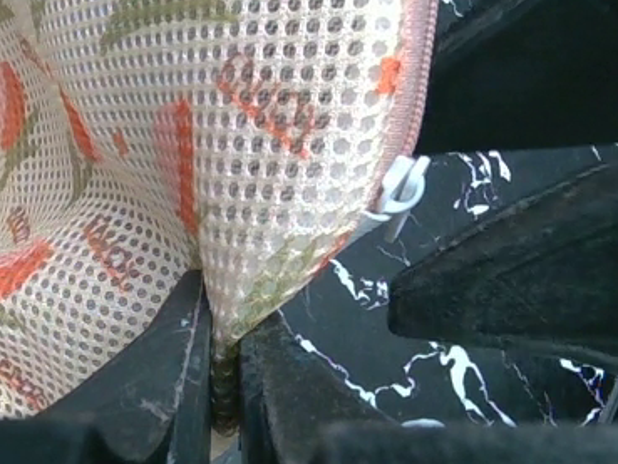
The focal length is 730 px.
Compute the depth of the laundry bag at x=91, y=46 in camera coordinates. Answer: About 13.2 centimetres
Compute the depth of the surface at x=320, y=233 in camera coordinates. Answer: About 10.8 centimetres
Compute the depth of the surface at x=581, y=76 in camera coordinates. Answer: About 14.2 centimetres
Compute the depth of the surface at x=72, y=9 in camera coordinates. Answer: About 13.3 centimetres
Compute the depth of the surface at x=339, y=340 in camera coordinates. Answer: About 34.4 centimetres
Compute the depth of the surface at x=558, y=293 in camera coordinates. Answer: About 10.8 centimetres
